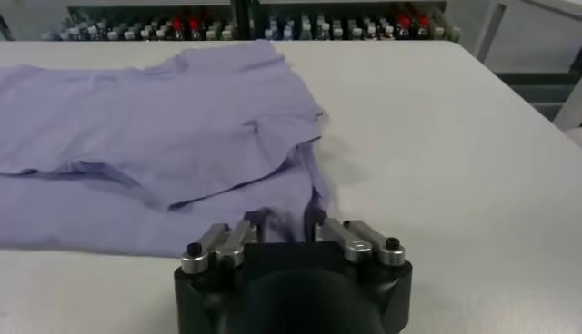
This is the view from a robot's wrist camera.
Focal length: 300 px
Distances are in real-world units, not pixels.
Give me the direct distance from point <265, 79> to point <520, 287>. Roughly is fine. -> Approx. 359 millimetres
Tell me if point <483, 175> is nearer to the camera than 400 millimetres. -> Yes
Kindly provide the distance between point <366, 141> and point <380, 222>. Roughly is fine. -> Approx. 108 millimetres
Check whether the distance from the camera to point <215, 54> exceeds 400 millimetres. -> Yes
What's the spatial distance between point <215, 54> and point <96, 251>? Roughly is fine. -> Approx. 373 millimetres
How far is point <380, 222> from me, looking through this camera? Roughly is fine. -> Approx. 235 millimetres
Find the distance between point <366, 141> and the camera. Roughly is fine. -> Approx. 316 millimetres
